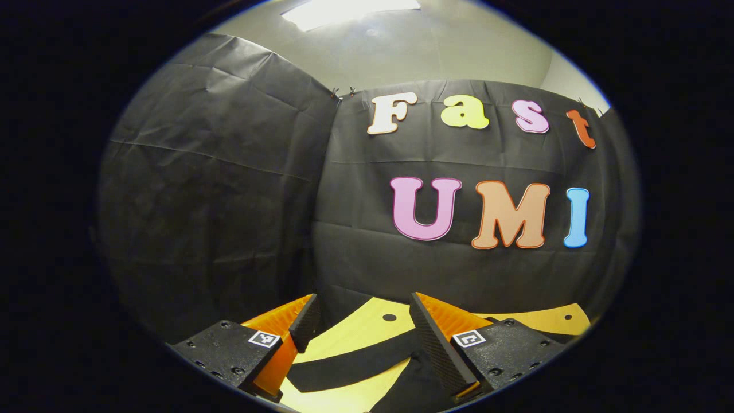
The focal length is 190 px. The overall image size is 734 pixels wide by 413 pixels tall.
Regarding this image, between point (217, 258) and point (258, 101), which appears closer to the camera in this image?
point (217, 258)

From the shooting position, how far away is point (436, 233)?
0.696 metres

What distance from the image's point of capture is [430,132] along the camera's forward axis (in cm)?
77.0

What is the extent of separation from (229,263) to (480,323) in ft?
2.278

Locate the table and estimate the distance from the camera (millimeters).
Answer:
(350, 332), 445 millimeters

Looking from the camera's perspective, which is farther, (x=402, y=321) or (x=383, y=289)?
(x=383, y=289)

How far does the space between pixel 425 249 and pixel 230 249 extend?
748 mm

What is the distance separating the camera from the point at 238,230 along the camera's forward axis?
530 millimetres

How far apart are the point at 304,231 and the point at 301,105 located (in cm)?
78.5

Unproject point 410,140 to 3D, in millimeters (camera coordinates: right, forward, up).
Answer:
(214, 815, 378)

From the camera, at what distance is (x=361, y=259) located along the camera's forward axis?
812 millimetres

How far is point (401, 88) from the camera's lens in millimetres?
884

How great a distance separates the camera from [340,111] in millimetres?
1076

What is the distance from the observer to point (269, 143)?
0.654 m

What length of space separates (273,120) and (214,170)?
388mm

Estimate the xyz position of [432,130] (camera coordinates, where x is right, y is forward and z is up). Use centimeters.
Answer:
(31.5, 76.7, 43.2)

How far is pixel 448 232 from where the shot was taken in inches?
26.49
